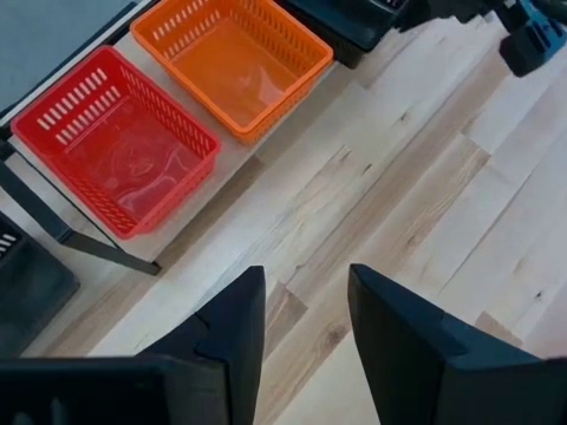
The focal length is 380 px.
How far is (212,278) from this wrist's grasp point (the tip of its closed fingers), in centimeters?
29.6

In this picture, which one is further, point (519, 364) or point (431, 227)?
point (431, 227)

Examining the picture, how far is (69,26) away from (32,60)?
0.194 meters

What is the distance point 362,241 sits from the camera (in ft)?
1.329

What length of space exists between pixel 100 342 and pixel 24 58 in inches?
59.11

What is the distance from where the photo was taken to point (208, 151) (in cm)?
34.3

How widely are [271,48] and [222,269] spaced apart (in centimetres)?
23.2

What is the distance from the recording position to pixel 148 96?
35.5cm

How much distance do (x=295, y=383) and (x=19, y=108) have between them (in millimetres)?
429

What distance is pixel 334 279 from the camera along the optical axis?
15.50 inches

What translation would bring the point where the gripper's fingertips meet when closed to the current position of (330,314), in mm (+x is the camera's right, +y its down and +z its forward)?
(40, 82, 274)

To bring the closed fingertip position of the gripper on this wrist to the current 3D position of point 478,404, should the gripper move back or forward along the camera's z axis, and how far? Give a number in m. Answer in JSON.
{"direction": "back", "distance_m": 0.059}

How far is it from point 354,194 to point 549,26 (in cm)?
21.3

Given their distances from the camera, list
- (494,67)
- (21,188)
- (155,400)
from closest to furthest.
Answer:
(155,400), (21,188), (494,67)

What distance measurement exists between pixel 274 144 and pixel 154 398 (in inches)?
16.10

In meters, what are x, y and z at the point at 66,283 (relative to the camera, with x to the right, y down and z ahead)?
(-0.222, 0.073, 0.380)

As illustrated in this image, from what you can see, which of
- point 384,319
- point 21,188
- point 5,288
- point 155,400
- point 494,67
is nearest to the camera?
point 155,400

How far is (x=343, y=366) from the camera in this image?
0.371 meters

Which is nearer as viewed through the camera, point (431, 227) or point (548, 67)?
point (431, 227)

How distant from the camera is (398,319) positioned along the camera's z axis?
7.4 centimetres

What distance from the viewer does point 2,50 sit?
1.425 m

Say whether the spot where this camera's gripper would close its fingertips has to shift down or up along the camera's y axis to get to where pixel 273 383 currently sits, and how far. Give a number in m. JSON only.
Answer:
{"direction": "down", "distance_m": 0.144}

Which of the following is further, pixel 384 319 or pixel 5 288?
pixel 5 288

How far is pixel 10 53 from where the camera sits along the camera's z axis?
55.88 inches

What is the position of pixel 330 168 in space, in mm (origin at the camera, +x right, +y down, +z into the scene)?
(51, -49, 427)

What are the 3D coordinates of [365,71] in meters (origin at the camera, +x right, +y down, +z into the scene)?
(0.098, -0.169, 0.463)

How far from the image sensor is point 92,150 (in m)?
0.375
